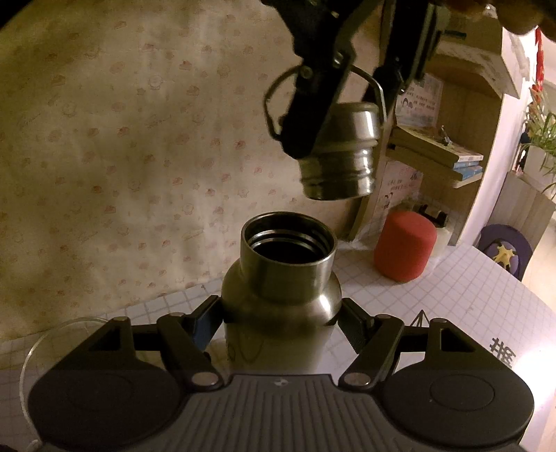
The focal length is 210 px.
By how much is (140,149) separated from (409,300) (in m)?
0.401

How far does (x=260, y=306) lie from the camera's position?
0.098m

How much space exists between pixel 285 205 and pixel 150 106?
216mm

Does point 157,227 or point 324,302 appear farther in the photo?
point 157,227

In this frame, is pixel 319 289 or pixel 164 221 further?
pixel 164 221

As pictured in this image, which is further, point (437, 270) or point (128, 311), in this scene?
point (437, 270)

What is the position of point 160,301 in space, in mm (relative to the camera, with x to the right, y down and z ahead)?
(-153, 92, 239)

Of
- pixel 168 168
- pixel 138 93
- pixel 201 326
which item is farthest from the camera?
pixel 168 168

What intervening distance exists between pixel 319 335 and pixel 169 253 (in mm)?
215

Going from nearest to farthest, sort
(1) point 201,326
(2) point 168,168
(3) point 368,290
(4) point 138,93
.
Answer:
(1) point 201,326, (4) point 138,93, (2) point 168,168, (3) point 368,290

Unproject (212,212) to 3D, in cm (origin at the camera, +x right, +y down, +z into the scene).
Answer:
(-7.6, -2.3, 24.5)

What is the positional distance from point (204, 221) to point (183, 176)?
0.066 m

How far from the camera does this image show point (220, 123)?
184 mm

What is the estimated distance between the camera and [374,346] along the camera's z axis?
66 mm

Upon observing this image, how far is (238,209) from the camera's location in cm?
26.2

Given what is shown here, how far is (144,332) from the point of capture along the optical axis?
0.075 meters

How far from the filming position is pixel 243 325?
102mm

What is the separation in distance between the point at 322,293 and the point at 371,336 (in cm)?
3.3

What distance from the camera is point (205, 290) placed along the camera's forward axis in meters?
0.264

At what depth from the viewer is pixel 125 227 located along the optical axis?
0.634ft

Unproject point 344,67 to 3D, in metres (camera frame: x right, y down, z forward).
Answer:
(0.026, -0.063, 0.062)

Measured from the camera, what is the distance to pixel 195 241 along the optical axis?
25.6cm

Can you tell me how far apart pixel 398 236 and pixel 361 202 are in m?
0.110
